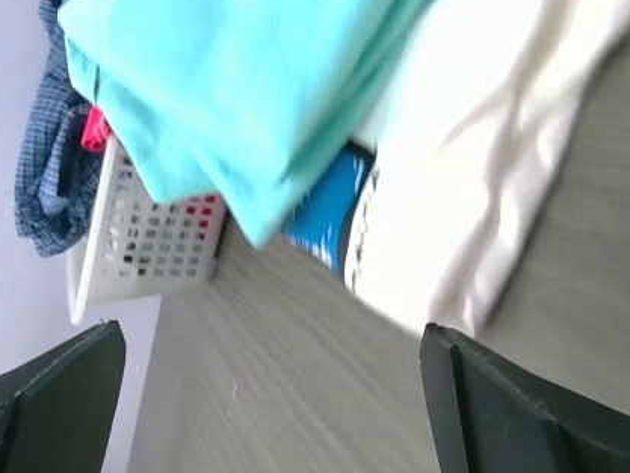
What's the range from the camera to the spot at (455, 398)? About 5.1 inches
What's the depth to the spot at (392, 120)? About 8.3 inches
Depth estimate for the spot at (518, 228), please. About 7.7 inches
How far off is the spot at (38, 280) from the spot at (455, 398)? About 23.9 inches
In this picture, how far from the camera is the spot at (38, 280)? About 25.0 inches
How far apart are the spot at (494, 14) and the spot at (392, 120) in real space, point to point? About 1.9 inches
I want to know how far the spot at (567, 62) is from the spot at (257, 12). About 3.9 inches
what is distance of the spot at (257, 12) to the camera About 8.0 inches
